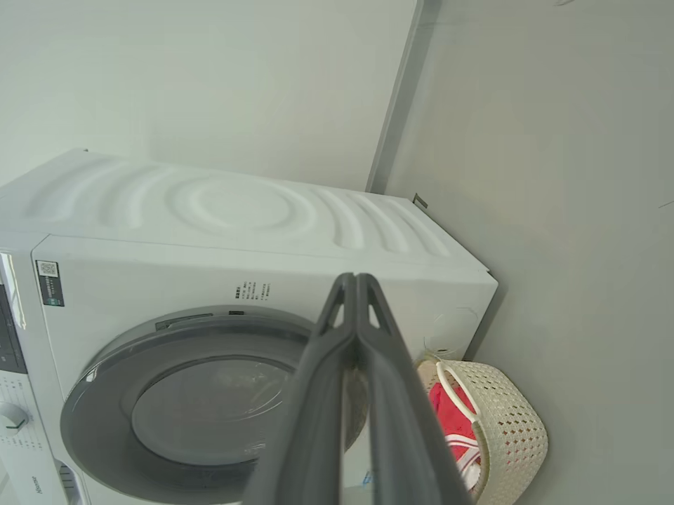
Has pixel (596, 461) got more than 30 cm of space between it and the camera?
Yes
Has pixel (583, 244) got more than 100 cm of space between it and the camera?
No
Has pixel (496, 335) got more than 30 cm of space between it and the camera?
Yes
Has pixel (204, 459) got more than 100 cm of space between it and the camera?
No
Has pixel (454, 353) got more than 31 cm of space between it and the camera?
Yes
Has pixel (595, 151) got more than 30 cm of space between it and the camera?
Yes
